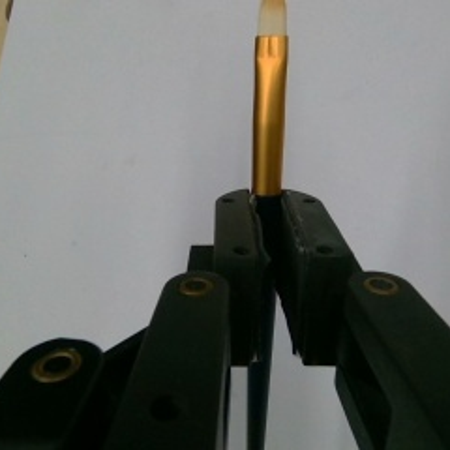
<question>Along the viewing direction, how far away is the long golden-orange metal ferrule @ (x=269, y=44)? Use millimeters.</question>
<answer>About 80 millimeters.</answer>
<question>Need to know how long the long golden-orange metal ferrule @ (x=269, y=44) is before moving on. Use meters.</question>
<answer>0.033 meters or so.</answer>
